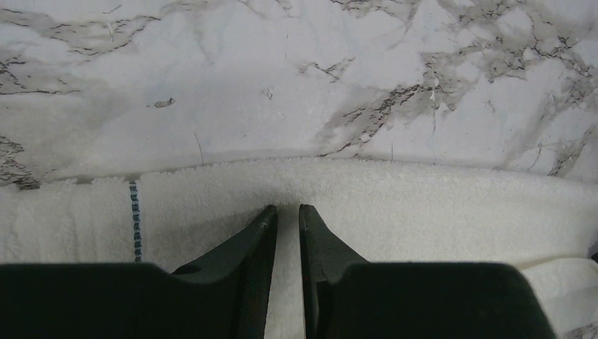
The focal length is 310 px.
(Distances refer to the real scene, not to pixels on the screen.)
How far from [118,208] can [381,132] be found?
5.45 inches

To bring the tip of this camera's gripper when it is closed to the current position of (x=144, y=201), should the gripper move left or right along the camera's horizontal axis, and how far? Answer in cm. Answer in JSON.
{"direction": "left", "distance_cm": 5.8}

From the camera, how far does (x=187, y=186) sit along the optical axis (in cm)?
13.3

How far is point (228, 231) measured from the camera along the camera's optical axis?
0.143 meters

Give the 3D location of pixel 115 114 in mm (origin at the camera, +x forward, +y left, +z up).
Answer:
(119, 73, 23)

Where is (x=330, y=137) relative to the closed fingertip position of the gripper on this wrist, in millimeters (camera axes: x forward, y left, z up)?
(15, -23, 38)

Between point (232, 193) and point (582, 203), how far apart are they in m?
0.346

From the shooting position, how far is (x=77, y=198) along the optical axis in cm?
11.5

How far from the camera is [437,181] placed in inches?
7.87

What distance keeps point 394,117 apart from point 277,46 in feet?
0.267

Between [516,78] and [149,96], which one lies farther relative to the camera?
[516,78]

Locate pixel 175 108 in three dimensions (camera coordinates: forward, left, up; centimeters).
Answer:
(12.8, 5.3, 2.7)

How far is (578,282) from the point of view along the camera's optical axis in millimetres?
318

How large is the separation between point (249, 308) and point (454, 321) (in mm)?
58

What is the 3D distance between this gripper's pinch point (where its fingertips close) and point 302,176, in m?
0.020

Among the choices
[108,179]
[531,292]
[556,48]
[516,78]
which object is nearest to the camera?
[531,292]

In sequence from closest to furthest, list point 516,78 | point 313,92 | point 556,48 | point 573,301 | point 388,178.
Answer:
point 313,92, point 388,178, point 516,78, point 556,48, point 573,301

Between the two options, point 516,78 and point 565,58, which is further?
point 565,58

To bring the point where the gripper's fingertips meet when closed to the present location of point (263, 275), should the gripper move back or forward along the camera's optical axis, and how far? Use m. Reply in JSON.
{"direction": "back", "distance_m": 0.047}

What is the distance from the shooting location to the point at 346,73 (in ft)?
0.539

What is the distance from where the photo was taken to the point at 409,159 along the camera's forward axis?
0.192 metres

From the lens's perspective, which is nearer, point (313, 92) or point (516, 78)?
point (313, 92)

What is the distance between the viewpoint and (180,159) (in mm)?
131

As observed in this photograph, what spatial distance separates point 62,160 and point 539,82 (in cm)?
32.3

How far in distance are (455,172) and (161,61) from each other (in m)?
0.189

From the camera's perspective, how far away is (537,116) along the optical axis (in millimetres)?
253

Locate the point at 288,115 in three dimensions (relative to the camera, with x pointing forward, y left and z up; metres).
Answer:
(0.152, 0.006, 0.029)
